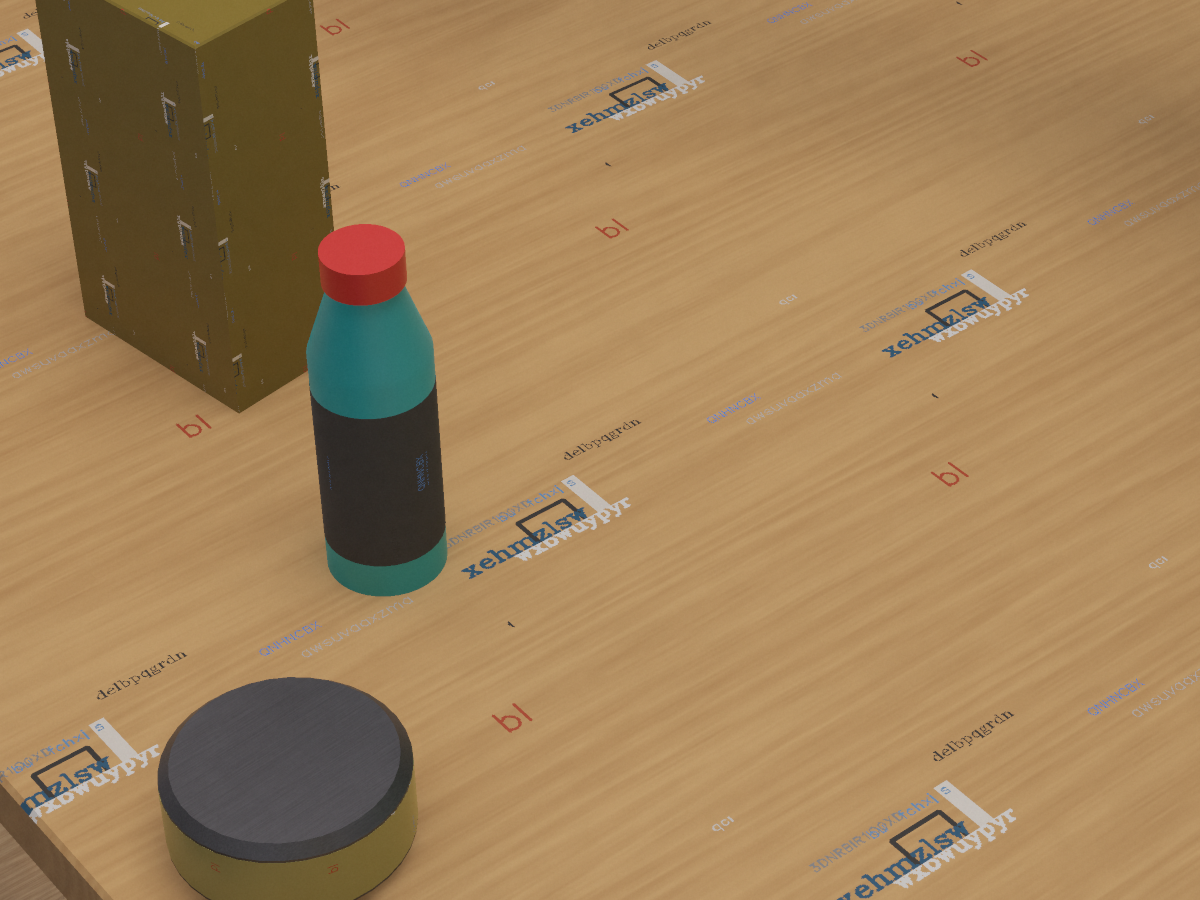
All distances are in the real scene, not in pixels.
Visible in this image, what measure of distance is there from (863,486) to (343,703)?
24.2 cm

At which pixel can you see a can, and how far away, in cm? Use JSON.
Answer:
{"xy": [288, 793], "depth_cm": 100.0}

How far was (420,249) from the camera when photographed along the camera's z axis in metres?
1.291

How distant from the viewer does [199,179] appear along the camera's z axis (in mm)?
1141

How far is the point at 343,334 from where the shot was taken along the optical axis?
1.056 meters

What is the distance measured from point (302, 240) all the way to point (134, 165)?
0.233ft

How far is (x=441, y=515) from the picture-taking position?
1.121 meters

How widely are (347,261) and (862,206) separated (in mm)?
332

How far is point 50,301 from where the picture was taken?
1268 mm

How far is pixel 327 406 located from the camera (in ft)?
3.523

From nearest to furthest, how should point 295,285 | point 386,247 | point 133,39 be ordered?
point 386,247 < point 133,39 < point 295,285

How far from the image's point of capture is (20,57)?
4.637 feet

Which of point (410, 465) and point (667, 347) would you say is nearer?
point (410, 465)

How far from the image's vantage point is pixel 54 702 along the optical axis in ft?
3.559

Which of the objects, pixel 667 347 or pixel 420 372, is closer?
pixel 420 372

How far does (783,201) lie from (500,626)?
0.289 meters

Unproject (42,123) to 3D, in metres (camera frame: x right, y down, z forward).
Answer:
(-0.250, -0.146, 1.371)

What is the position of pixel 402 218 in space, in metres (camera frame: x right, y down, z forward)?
(-0.085, -0.099, 1.309)
